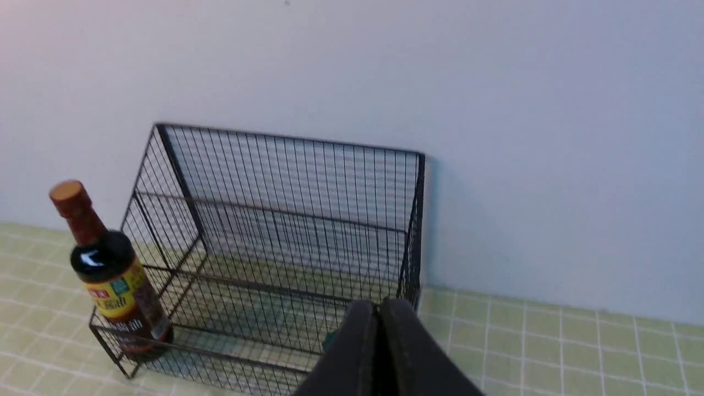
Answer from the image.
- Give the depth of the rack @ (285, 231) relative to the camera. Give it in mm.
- It's 746 mm away.
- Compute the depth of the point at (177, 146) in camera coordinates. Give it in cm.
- Its depth is about 67.9 cm.
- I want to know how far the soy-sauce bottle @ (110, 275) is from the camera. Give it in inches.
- Looks like 20.5 in.
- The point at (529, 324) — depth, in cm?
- About 67.9 cm.
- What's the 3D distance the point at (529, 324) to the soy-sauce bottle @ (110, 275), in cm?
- Around 52.1 cm, point to point.
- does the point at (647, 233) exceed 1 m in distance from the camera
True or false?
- False.
